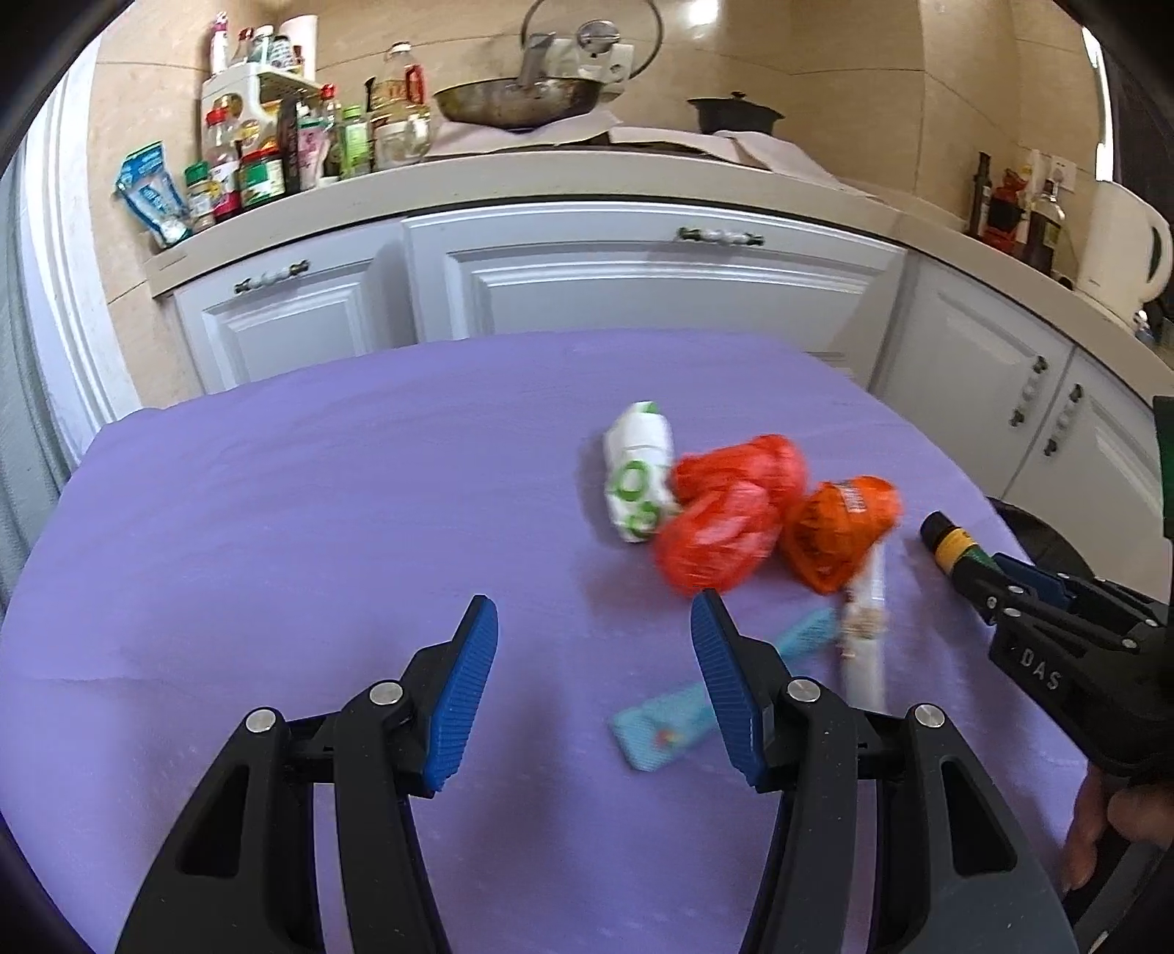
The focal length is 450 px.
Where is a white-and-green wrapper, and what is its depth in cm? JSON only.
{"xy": [637, 481], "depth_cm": 20.0}
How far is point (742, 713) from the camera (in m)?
0.07
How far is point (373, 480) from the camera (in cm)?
23.1
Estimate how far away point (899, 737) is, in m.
0.06
